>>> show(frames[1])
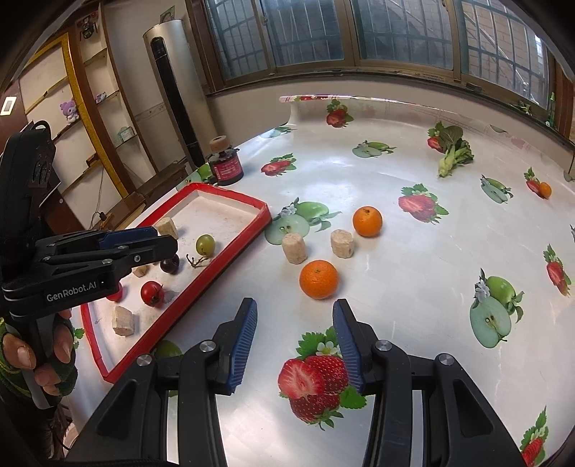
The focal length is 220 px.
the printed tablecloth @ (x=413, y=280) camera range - 200 mm
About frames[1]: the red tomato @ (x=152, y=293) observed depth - 215 mm
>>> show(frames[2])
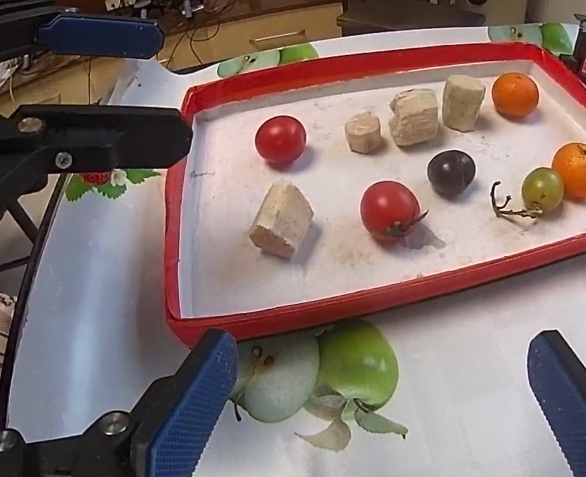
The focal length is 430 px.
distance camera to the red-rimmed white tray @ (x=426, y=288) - 187 mm
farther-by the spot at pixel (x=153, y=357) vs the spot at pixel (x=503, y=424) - 51 mm
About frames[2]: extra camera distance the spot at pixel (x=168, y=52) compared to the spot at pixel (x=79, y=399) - 1463 mm
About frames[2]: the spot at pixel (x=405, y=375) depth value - 186 mm
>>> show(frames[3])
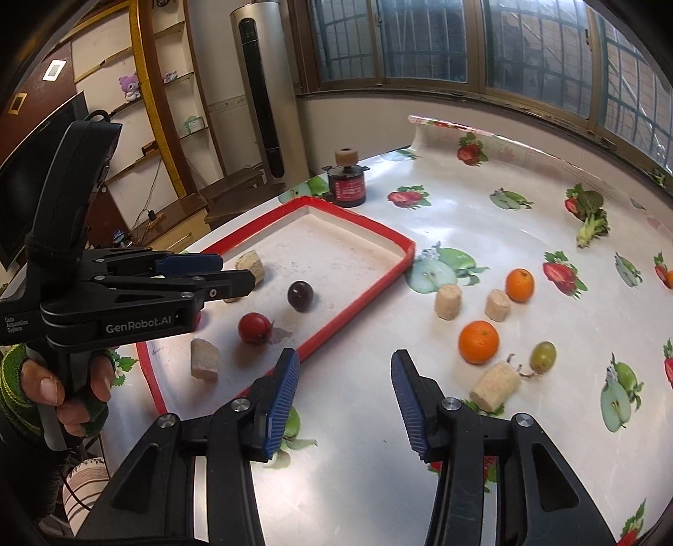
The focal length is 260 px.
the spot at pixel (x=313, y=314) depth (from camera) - 253 mm
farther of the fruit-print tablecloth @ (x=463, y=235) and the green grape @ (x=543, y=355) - The fruit-print tablecloth
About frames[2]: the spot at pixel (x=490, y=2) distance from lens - 1604 mm
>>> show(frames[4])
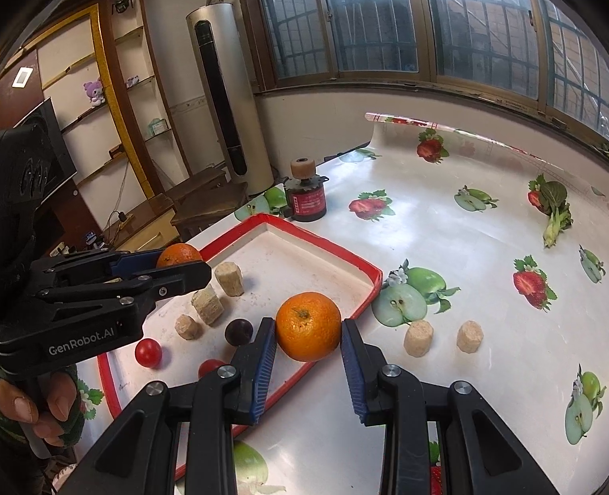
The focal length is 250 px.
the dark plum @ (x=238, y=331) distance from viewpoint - 214 mm
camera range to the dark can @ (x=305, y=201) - 344 mm
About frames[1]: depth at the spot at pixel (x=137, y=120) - 1429 mm
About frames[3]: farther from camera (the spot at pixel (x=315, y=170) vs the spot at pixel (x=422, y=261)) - The spot at pixel (x=315, y=170)
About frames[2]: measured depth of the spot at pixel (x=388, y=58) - 317 mm
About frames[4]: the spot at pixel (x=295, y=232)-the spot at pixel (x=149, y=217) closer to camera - The spot at pixel (x=295, y=232)
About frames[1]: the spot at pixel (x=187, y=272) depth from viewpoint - 260 mm
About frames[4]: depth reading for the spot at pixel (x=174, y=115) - 1633 mm
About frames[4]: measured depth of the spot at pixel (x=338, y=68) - 1325 mm
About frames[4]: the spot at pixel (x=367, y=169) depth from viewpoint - 468 mm
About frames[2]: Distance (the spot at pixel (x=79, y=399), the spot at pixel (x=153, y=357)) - 51 mm
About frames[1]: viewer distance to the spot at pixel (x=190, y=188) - 375 mm
